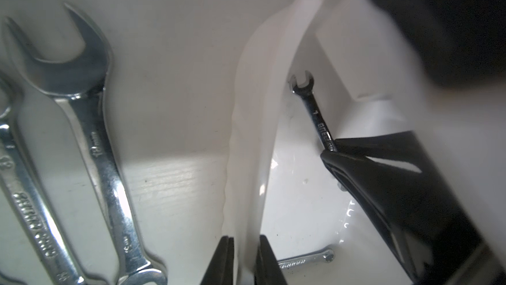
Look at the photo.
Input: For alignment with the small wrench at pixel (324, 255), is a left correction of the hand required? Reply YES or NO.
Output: NO
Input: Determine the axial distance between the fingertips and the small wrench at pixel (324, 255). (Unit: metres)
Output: 0.059 m
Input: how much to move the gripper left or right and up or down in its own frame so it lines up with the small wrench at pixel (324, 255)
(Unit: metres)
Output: 0.078 m right, 0.101 m down
